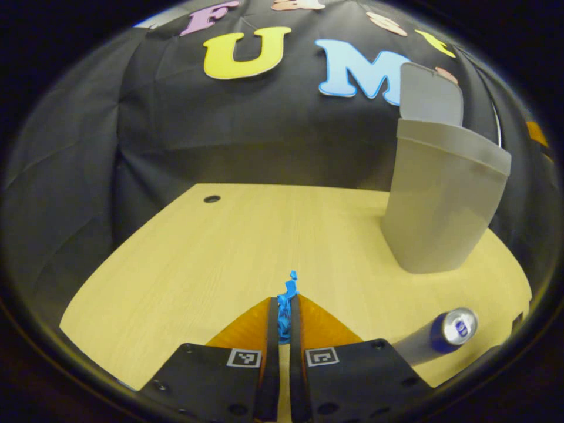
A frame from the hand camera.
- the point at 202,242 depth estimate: 15 inches
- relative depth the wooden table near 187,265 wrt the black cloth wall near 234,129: -12 inches
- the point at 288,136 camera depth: 25 inches
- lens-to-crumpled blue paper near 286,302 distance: 5 inches
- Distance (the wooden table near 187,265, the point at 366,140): 29 inches
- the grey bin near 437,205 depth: 9 inches
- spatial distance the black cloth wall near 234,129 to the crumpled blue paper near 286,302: 27 inches
